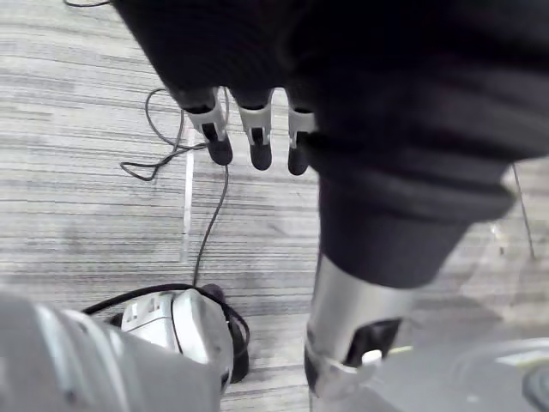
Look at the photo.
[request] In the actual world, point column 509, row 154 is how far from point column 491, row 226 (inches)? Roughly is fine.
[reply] 35 inches.
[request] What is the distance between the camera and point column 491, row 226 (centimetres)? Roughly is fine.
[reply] 75 centimetres.
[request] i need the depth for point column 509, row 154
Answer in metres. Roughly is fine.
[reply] 0.06 metres.
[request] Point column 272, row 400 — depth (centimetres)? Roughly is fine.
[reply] 51 centimetres.
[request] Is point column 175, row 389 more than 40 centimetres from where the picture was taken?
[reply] No.
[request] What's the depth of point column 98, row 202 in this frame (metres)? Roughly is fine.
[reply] 0.54 metres.
